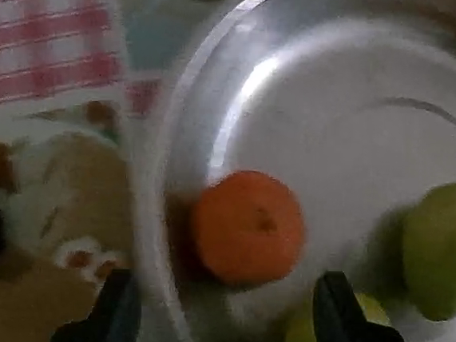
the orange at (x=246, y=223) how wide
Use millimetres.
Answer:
38
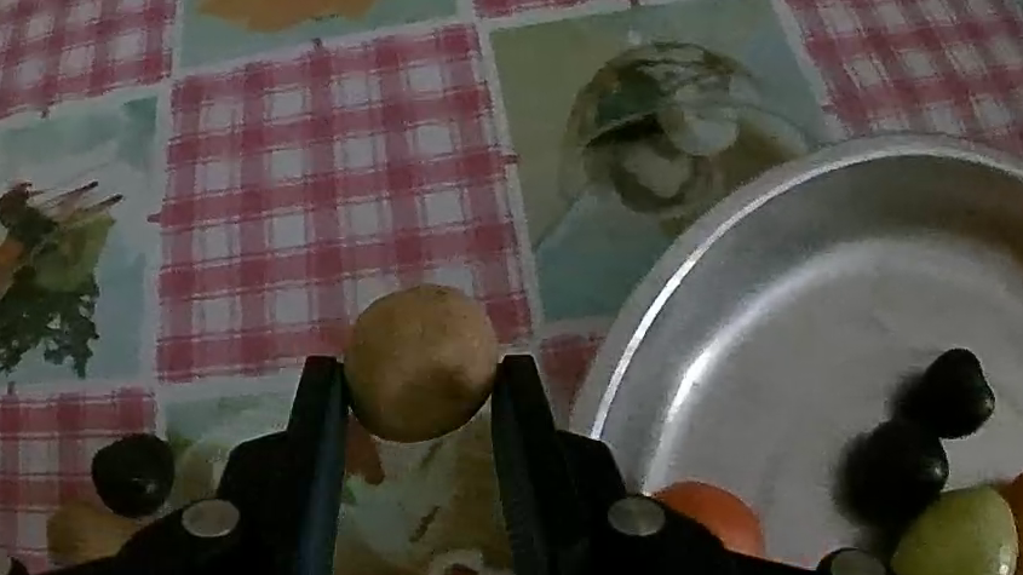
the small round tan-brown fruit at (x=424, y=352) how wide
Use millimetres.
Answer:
24
